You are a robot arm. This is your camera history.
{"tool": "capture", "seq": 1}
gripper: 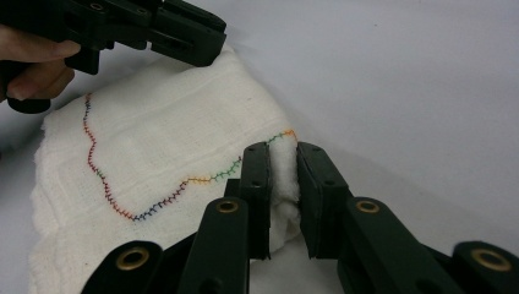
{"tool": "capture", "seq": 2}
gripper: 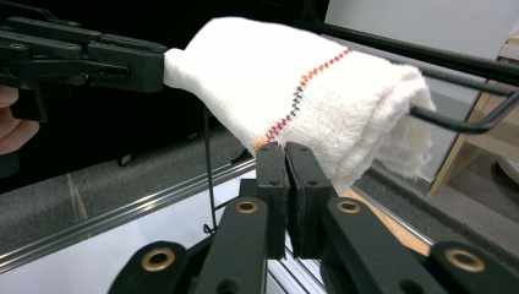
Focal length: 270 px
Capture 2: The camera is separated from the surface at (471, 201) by 1280mm.
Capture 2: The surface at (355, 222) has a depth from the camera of 62mm.
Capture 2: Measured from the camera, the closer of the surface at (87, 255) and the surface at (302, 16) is the surface at (87, 255).
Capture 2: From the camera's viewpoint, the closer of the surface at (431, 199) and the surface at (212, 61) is the surface at (212, 61).
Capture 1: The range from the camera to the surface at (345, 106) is 135mm.
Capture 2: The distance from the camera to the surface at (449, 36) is 1032mm.
